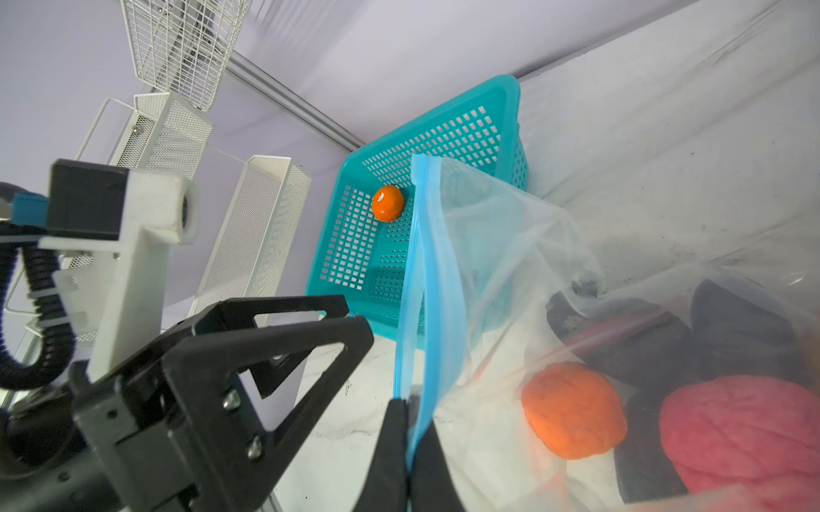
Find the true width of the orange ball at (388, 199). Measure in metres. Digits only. 0.058
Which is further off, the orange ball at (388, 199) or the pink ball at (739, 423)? orange ball
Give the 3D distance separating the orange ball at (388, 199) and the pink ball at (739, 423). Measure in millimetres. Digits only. 439
